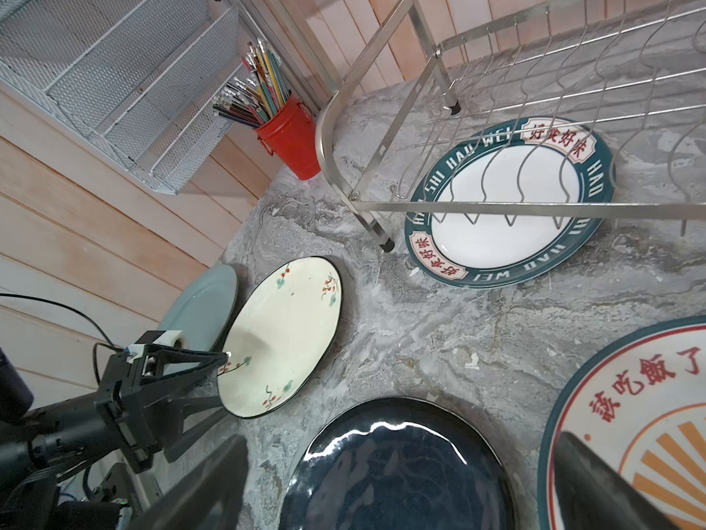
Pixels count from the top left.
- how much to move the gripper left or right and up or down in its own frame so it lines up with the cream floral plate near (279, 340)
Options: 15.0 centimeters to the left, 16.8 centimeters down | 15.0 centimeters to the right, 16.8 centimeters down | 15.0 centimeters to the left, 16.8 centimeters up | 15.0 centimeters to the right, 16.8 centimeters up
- 15.0 centimeters to the left, 16.8 centimeters down
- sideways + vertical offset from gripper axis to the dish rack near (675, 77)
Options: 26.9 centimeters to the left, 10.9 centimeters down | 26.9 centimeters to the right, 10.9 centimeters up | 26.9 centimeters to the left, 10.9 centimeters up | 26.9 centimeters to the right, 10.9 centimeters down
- 26.9 centimeters to the right, 10.9 centimeters up
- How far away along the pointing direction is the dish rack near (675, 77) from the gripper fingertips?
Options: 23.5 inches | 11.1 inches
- 11.1 inches
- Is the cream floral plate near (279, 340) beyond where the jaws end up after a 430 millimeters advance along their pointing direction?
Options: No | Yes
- No
